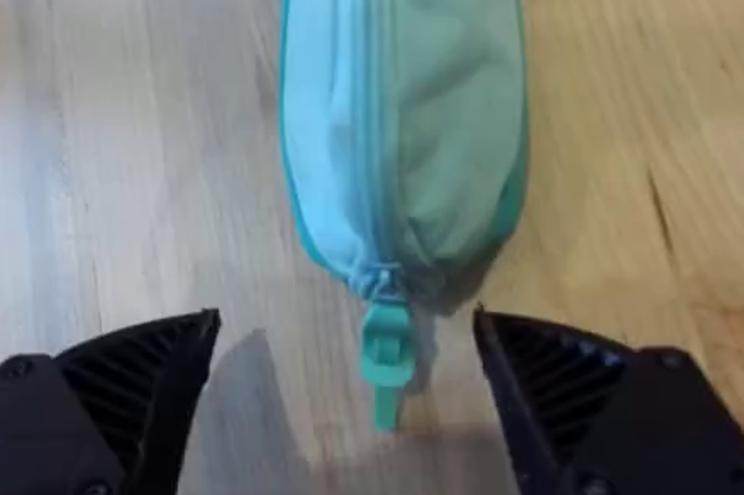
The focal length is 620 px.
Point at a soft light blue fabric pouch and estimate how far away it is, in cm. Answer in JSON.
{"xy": [404, 75], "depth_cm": 15.6}
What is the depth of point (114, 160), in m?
0.270
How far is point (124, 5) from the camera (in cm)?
28.2
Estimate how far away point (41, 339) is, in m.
0.263
